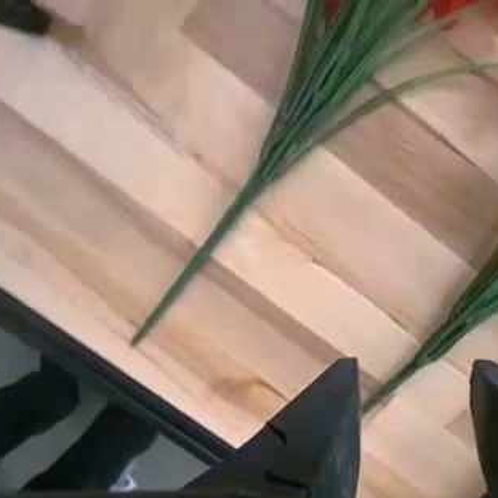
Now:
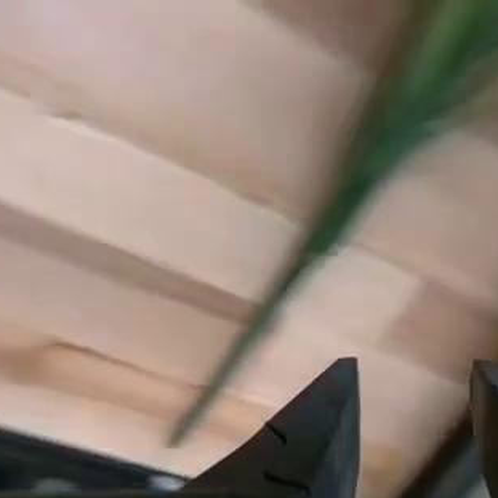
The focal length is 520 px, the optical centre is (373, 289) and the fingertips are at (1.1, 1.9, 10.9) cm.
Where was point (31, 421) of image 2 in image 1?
[220, 427]
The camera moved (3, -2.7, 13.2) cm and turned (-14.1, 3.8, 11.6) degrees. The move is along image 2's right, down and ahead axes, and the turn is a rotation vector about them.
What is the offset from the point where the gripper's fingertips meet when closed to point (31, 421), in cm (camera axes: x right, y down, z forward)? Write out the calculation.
In image 1: (220, 427)
Lens distortion: small
Without the rotation = (220, 427) rotated by (14.1, -3.8, -11.6) degrees = (207, 329)
Disparity in x = 207 - 31 = 176 px
Pixels from centre = 207 - 373 = -166 px
Depth = (focal length * move right - pixels from centre * move ahead) / disparity = (520 * 3 - (-166) * 13.2) / 176 = (1560 - (-2191.2)) / 176 = 3751.2 / 176 = 21.3 cm
Right of the camera ≈ -14.2 cm
Down from the camera ≈ 5.5 cm
From the fingertips = (right, down, depth) - fingertips = (-14.2, 5.5, 21.3) - (1.1, 1.9, 10.9) = (-15.3, 3.6, 10.4) cm
If I closed now, would that point be between the fingertips? no
